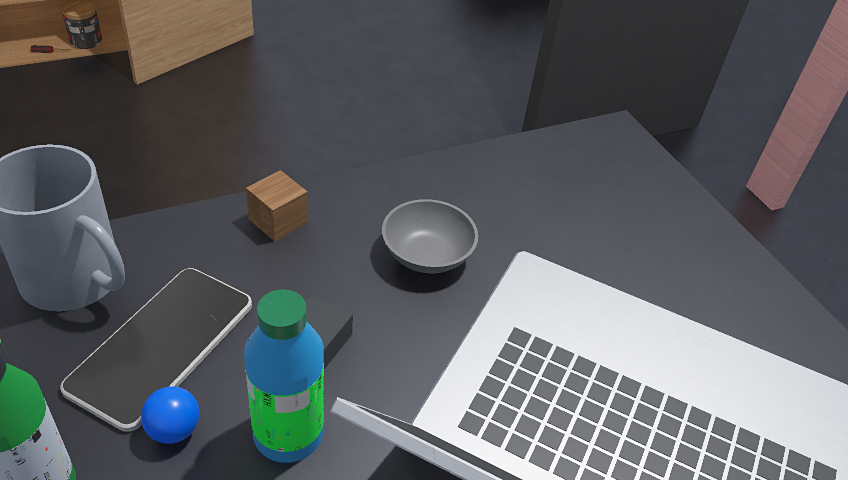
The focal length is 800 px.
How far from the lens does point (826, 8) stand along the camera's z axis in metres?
2.727

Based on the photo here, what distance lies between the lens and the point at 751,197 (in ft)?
6.427

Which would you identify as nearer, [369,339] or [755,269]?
[369,339]

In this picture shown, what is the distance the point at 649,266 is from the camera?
0.753m

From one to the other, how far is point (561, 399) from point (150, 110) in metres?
1.642

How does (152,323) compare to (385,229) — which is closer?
(152,323)

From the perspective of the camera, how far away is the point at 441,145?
199.5cm

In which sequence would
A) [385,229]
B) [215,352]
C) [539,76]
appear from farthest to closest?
[539,76], [385,229], [215,352]

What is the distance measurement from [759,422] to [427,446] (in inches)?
13.83

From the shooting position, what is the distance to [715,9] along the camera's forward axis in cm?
186.7

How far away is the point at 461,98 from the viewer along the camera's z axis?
2.149 m

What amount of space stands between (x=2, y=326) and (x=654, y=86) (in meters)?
1.665

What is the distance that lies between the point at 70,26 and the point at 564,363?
1903mm

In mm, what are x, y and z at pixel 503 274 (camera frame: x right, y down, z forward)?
(71, 31, 714)

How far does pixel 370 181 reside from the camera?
80.3 cm

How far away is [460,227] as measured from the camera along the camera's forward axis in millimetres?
742

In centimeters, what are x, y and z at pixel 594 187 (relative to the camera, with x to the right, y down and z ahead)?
(17.7, -5.4, 82.8)
